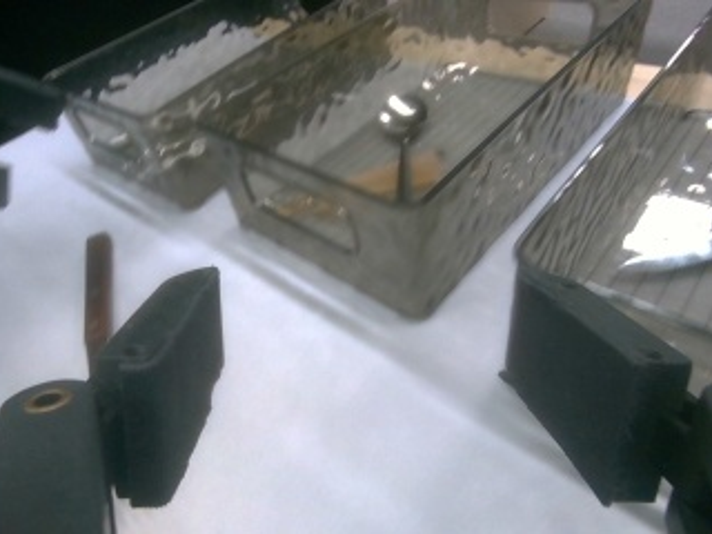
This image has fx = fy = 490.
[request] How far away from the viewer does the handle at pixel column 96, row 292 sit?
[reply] 28.0cm.
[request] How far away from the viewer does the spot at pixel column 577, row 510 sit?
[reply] 18.1cm.
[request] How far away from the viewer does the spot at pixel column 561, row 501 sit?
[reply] 18.3cm.
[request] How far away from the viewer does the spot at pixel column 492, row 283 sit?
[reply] 26.0cm.
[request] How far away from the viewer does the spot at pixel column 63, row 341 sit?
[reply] 26.9cm.
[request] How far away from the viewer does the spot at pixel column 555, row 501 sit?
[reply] 18.4cm.
